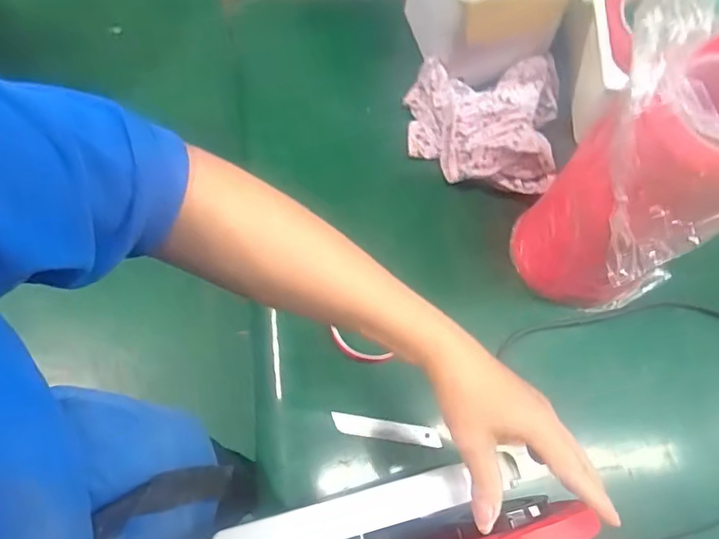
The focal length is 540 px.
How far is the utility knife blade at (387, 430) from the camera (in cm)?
50.7
